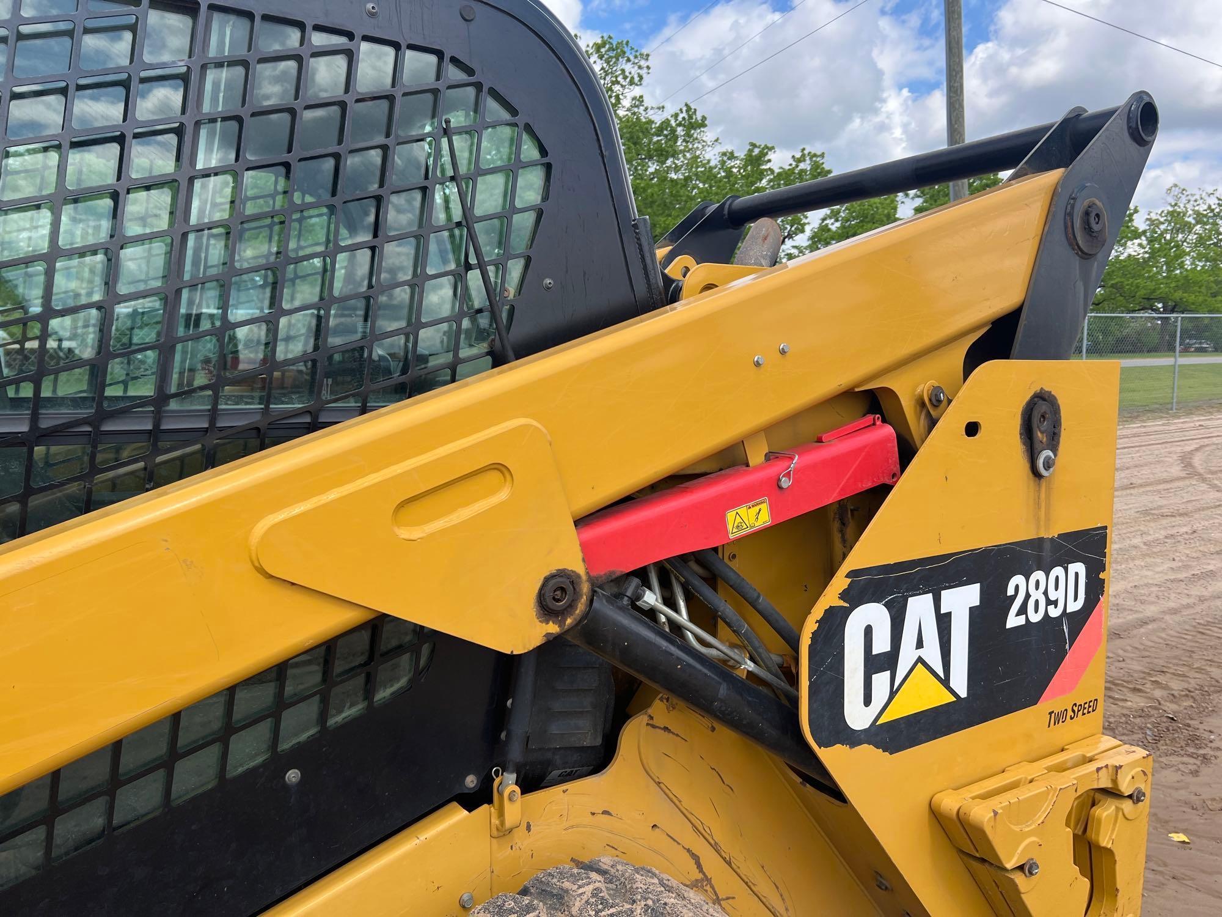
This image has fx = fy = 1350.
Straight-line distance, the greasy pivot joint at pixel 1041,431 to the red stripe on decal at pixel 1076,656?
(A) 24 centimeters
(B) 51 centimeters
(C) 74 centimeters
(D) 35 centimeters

(D) 35 centimeters

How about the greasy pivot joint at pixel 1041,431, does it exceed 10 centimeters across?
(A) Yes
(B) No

(B) No

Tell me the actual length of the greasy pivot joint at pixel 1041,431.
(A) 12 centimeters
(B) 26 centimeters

(A) 12 centimeters

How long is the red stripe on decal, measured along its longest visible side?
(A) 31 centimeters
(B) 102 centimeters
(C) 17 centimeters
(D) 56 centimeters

(C) 17 centimeters

